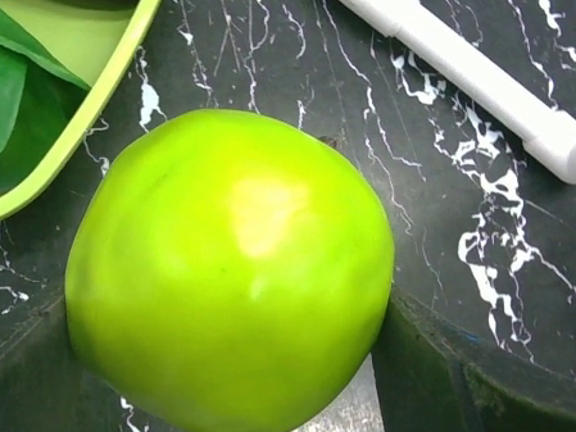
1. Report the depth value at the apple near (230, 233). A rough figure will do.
Roughly 10 cm.
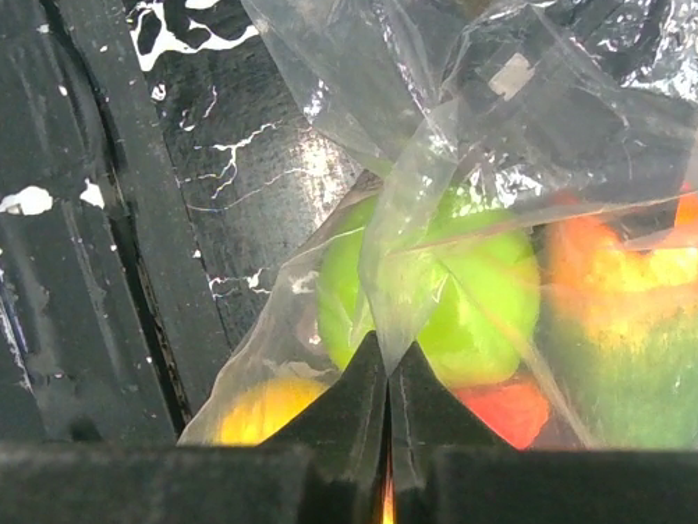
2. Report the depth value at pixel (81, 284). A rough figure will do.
Roughly 29 cm.
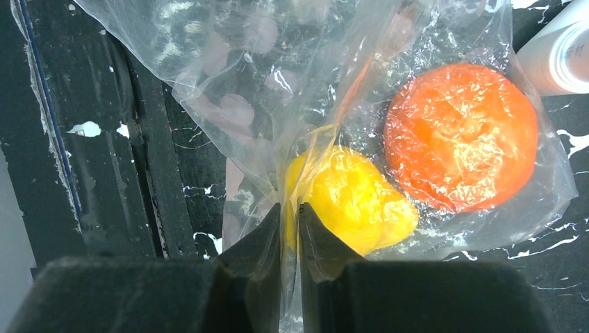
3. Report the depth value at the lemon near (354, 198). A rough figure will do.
Roughly 17 cm.
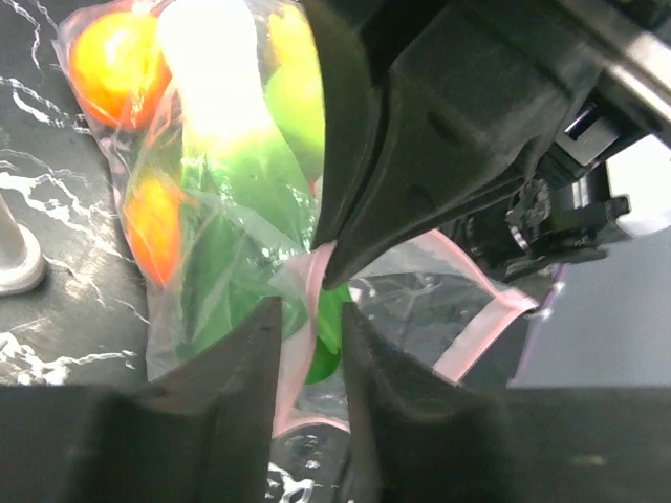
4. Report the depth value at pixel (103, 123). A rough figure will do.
Roughly 30 cm.
